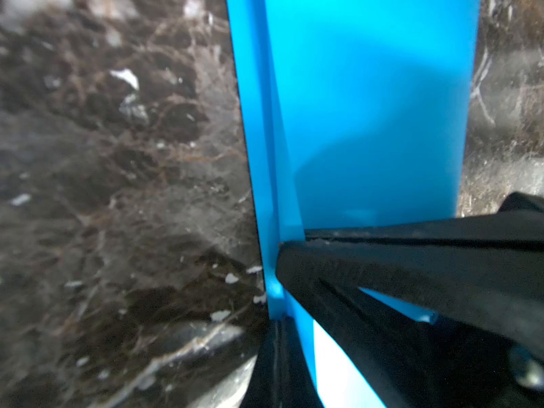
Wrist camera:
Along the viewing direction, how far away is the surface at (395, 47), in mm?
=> 90 mm.
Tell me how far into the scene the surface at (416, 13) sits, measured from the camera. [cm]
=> 9.2 cm.
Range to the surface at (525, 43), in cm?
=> 16.3 cm.
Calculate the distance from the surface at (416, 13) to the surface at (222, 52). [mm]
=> 86 mm.
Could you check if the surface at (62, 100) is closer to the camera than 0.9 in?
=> No.
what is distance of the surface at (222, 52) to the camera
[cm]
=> 6.5 cm.
